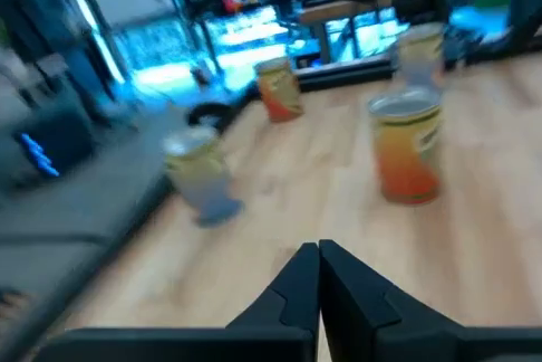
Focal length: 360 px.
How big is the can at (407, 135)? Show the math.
Real size ≈ 11.1 cm
Edge pixels: (402, 91), (417, 204)
Size in the image = √((417 - 402)² + (204 - 91)²) = 114 px
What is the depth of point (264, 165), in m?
0.517
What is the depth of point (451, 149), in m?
0.432
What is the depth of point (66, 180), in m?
2.979
